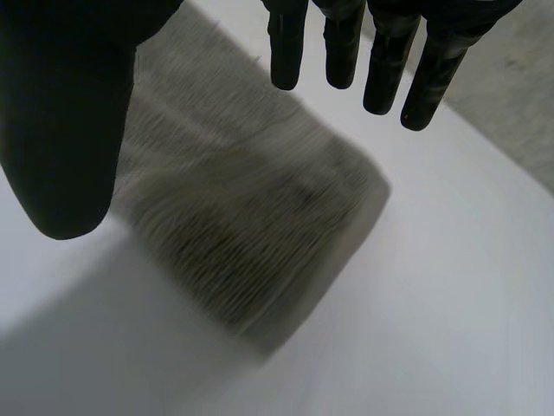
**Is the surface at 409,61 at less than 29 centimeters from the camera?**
no

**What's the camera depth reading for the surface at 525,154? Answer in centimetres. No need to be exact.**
59 centimeters.

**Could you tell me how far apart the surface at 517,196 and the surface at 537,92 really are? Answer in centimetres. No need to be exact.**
I get 17 centimeters.

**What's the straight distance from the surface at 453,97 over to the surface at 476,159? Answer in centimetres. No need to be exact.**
Somewhere around 13 centimeters.

